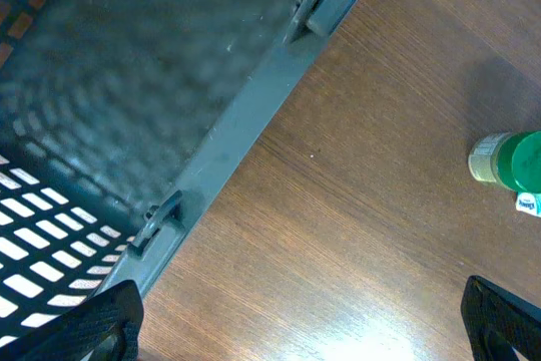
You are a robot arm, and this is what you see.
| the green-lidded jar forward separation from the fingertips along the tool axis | 242 millimeters |
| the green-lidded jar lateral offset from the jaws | 224 millimeters right |
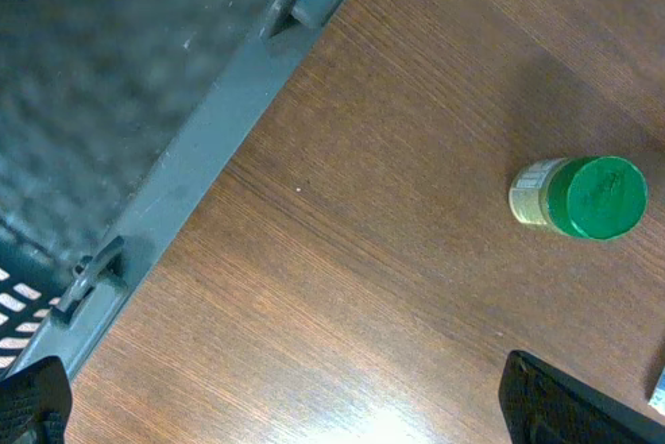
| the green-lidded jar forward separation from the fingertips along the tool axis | 242 millimeters |
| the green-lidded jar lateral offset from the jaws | 224 millimeters right |
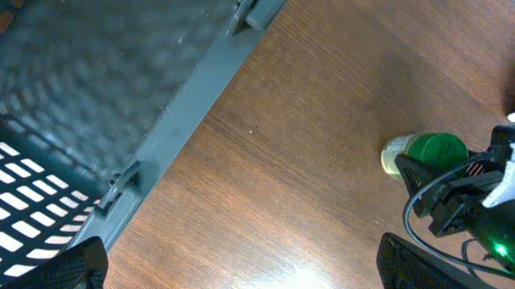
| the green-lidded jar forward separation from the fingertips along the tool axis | 236 millimeters |
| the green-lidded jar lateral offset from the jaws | 238 millimeters right |
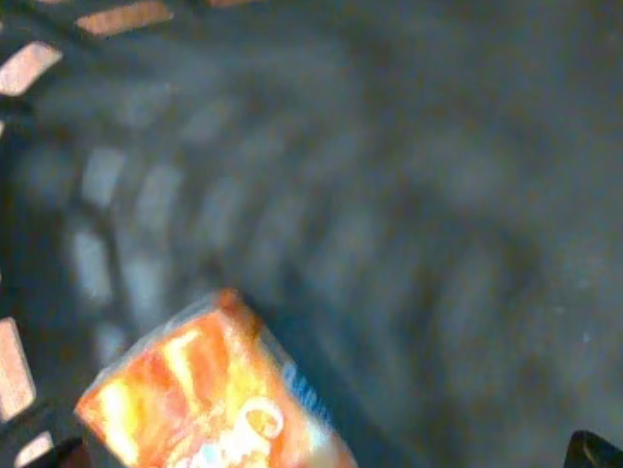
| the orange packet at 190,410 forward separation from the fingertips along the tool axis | 47 millimeters |
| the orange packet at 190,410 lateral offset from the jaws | 38 millimeters left |
